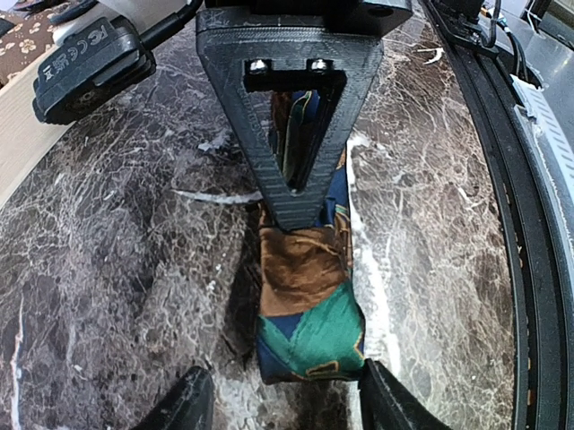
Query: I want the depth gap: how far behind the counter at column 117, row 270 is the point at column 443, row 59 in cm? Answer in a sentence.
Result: The depth of the point at column 443, row 59 minus the depth of the counter at column 117, row 270 comes out to 11.5 cm.
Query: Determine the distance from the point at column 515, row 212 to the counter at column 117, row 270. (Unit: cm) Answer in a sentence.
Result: Going straight from the point at column 515, row 212 to the counter at column 117, row 270 covers 22.3 cm.
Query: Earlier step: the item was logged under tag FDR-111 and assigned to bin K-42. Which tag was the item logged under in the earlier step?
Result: The item was logged under tag FDR-111.
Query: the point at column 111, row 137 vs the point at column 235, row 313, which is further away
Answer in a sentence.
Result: Seen from the camera, of the point at column 111, row 137 and the point at column 235, row 313 the further one is the point at column 111, row 137.
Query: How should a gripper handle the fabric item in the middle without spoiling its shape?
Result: Grip gently and keep the folds together
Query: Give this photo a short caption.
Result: Robot gripper above a dark marbled surface
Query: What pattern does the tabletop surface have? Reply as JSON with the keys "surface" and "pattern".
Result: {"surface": "tabletop", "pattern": "marbled with pale veins"}
